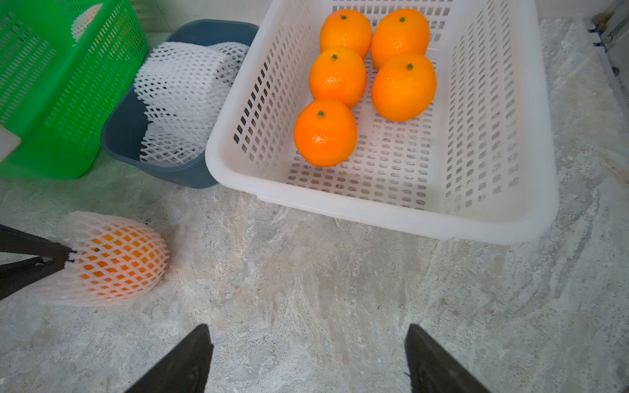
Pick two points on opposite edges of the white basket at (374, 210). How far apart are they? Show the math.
Actual span ≈ 27.2 cm
Edge pixels: (216, 122), (550, 122)
Span in the image = 550 − 216 = 334 px
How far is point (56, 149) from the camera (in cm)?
30.2
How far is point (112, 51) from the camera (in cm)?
36.6
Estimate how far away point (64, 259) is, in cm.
19.6
